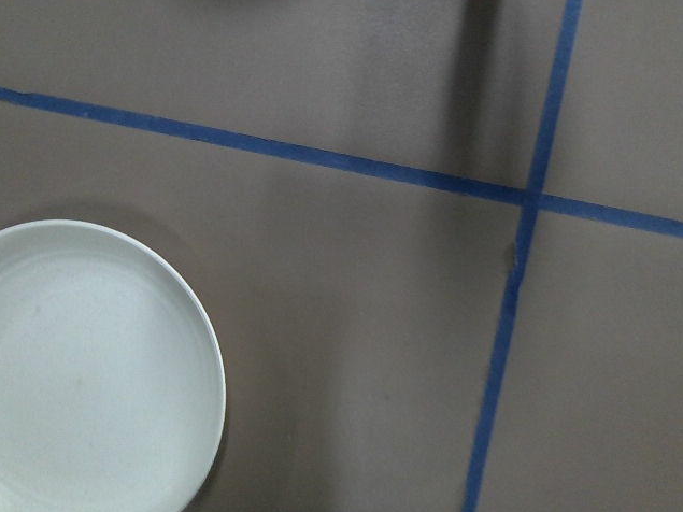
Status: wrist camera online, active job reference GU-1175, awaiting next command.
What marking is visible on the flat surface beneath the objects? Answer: Intersecting blue lines
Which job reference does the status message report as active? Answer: The active job reference is GU-1175.
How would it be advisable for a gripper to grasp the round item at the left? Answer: Grip it gently by its rim.
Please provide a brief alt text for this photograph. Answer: A round white dish rests on a grey-brown surface crossed by blue lines.
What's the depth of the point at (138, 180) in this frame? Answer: Its depth is about 32.0 cm.
